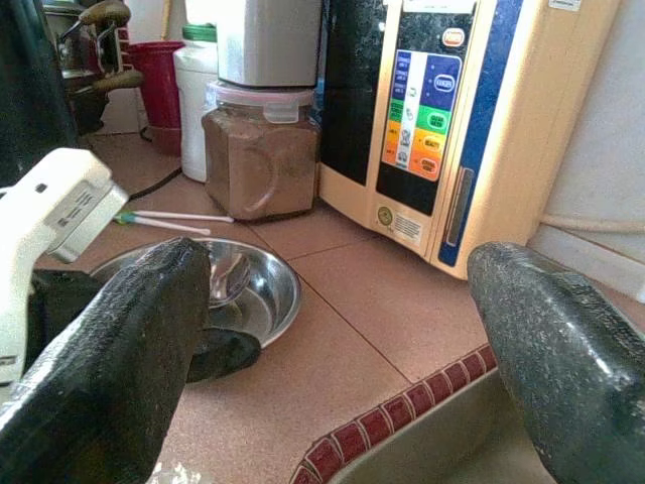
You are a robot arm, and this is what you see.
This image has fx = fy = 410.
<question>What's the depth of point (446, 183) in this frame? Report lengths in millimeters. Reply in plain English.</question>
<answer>In this image, the depth of point (446, 183) is roughly 336 mm.</answer>
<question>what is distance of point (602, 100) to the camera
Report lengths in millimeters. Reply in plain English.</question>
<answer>From the lens, point (602, 100) is about 376 mm away.</answer>
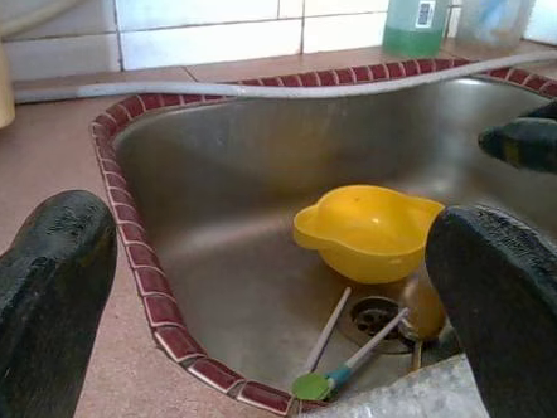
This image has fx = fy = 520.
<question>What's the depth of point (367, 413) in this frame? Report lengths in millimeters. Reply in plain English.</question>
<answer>In this image, the depth of point (367, 413) is roughly 136 mm.</answer>
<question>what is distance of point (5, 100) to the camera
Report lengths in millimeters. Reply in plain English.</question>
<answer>From the lens, point (5, 100) is about 302 mm away.</answer>
